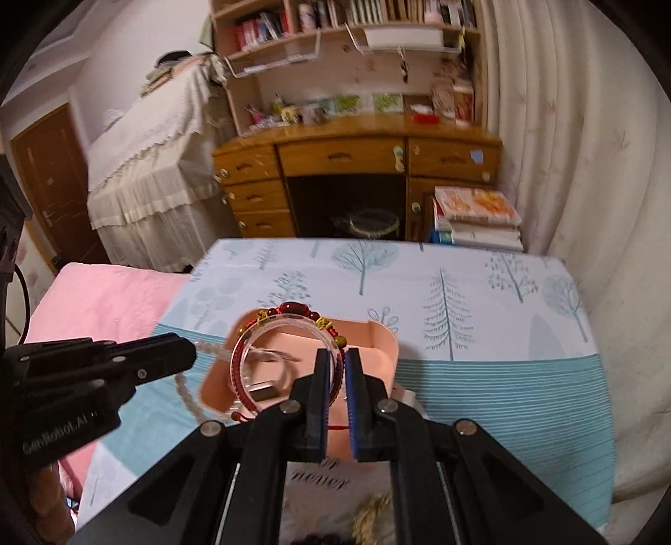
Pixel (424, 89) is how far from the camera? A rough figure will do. 942 millimetres
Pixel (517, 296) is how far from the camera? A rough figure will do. 289 millimetres
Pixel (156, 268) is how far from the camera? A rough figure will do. 1394 millimetres
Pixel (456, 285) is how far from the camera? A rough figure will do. 320 millimetres
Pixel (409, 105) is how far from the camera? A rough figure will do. 1034 millimetres
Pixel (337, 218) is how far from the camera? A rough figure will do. 1283 millimetres
